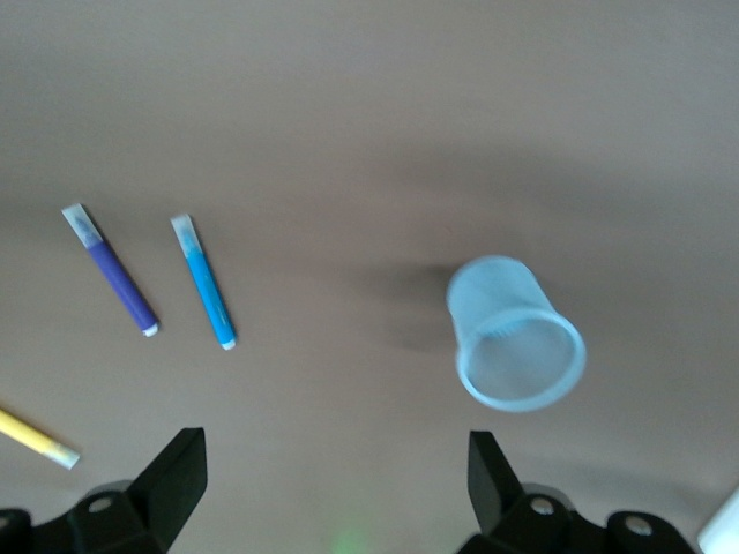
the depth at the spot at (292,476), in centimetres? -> 52
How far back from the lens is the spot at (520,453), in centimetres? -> 50
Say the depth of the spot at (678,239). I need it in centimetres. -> 38
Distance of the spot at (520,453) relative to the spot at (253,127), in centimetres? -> 43
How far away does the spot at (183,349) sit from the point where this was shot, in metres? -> 0.45
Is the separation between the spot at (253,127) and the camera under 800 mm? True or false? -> true
